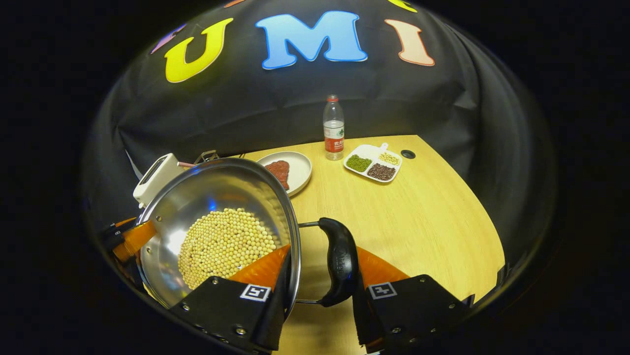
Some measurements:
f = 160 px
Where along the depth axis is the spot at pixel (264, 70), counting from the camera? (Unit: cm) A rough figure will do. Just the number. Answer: 36
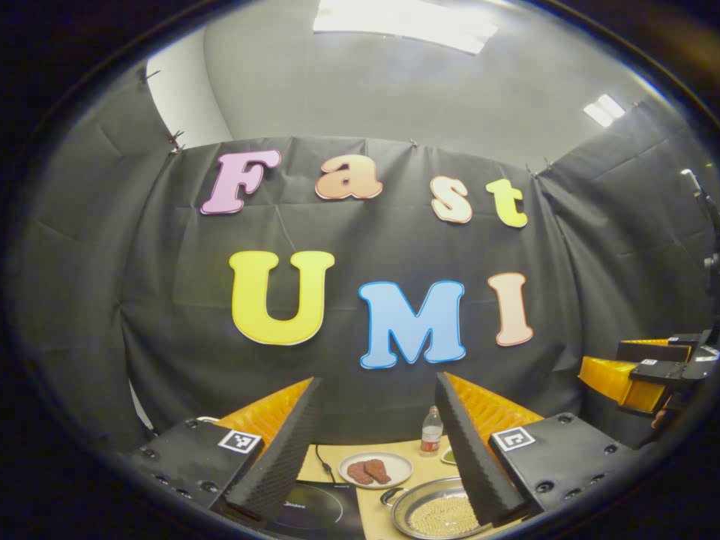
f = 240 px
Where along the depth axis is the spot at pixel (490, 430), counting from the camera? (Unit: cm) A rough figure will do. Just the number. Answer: 7
